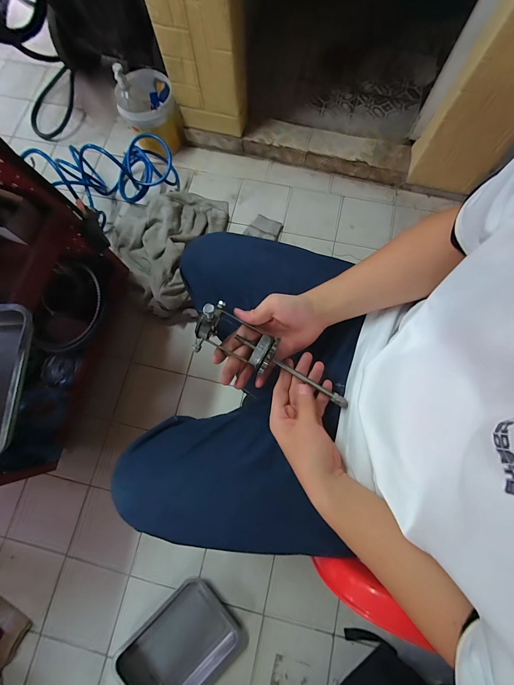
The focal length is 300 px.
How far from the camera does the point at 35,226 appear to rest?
68.1cm

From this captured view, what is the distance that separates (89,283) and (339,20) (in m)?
1.317

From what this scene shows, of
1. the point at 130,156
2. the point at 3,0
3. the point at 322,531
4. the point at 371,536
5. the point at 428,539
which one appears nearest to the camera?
the point at 428,539

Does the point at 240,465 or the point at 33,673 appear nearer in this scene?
the point at 240,465

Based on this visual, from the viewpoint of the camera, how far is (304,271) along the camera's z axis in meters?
0.491

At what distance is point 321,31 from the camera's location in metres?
1.126

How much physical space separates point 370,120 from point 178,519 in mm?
1398

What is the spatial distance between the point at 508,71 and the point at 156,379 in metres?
1.257

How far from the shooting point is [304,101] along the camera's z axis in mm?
1124

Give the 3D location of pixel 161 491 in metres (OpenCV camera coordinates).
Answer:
(-0.141, 0.220, 0.436)

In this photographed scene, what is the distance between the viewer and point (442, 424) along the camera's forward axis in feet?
0.989

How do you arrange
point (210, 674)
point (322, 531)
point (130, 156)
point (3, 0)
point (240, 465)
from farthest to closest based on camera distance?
point (3, 0) → point (130, 156) → point (210, 674) → point (240, 465) → point (322, 531)

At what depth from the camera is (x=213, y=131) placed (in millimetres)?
1076

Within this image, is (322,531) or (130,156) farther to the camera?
(130,156)

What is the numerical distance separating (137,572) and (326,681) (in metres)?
0.570

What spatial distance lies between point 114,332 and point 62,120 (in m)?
0.944

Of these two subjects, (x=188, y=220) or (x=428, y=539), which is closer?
(x=428, y=539)

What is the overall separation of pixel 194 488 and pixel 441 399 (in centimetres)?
34.3

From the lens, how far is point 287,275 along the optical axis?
489mm

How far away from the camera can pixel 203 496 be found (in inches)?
16.60

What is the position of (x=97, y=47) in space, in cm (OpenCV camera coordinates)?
(-53.3, -98.6, 98.8)

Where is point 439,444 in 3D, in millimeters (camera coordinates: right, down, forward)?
(185, 103, 300)

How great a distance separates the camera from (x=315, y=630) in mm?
806
